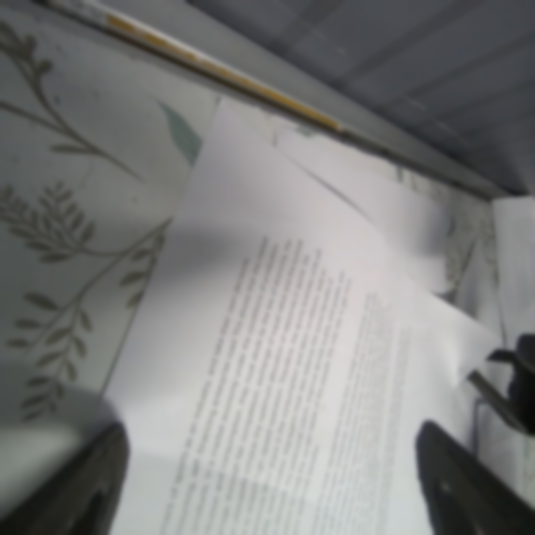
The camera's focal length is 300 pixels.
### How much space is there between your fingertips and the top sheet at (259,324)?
~5.0 centimeters

